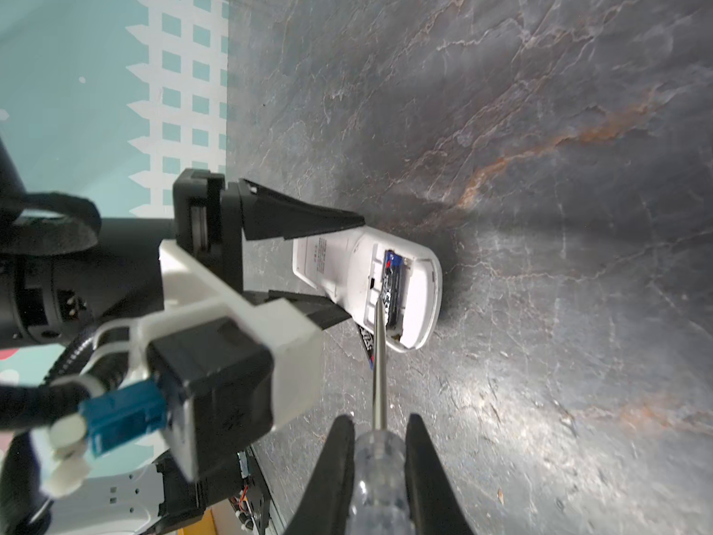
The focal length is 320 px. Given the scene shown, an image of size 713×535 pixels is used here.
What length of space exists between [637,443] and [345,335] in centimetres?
20.1

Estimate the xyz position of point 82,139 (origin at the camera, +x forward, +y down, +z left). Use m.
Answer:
(0.586, -0.211, 0.476)

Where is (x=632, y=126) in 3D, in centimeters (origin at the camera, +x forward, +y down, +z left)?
(10.4, -4.8, -10.0)

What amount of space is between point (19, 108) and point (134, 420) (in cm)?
71.0

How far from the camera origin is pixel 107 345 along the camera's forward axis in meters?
0.12

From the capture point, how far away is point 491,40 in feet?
0.49

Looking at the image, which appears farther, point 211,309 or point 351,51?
point 351,51

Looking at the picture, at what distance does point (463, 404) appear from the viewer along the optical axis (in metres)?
0.17

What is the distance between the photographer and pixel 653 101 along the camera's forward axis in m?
0.10

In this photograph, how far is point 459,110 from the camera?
6.58 inches

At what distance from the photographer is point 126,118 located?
60.9cm

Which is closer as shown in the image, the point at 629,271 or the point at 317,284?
the point at 629,271

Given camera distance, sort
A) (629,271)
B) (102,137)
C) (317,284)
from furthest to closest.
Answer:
1. (102,137)
2. (317,284)
3. (629,271)

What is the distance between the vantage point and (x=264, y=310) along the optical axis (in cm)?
11.7

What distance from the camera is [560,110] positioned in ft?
0.41

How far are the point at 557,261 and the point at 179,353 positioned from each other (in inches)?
5.60

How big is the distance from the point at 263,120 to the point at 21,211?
34.6cm

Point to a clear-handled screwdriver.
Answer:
[379,476]
